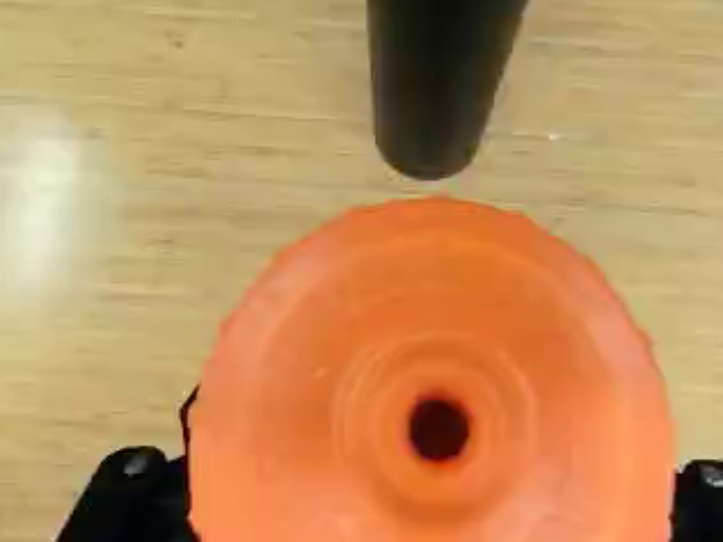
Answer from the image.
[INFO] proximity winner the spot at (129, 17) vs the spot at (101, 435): the spot at (101, 435)
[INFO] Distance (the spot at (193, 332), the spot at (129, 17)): 24.2 centimetres
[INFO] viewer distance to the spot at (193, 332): 35.4 centimetres
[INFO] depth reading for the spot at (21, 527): 33.9 centimetres
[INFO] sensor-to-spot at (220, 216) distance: 36.9 centimetres
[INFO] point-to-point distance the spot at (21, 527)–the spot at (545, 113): 40.7 centimetres
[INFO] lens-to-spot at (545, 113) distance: 36.7 centimetres
